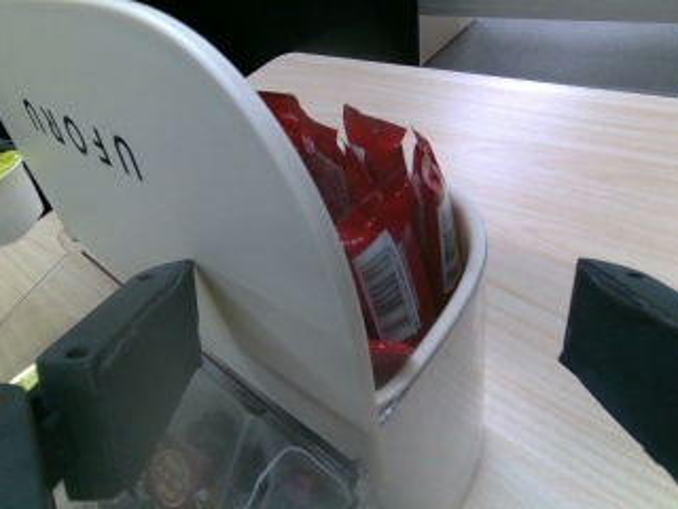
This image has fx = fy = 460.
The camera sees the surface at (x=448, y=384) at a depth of 12.0 cm.
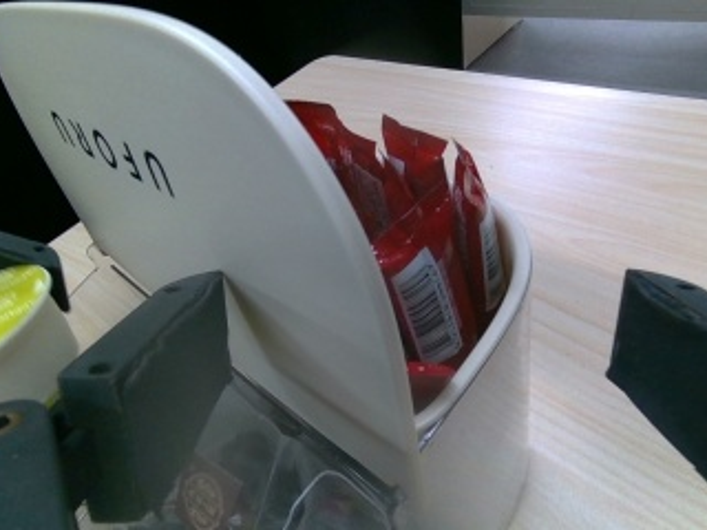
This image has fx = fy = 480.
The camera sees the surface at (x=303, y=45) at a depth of 101.5 cm.
